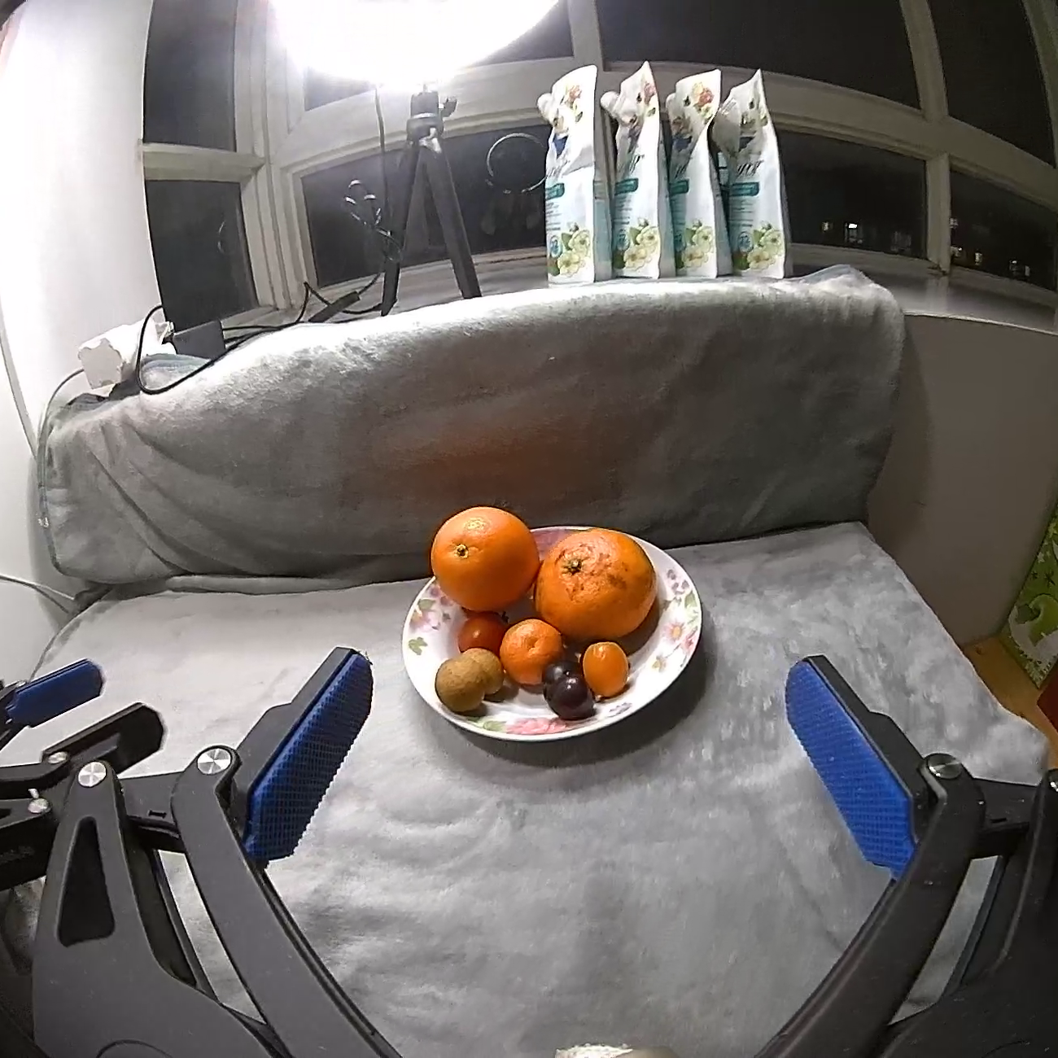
<question>The small orange fruit seen at column 532, row 644: how wide? In mm, please.</question>
<answer>29mm</answer>
<question>I'd like the distance from the camera to the plate. In mm, please.</question>
<answer>272mm</answer>
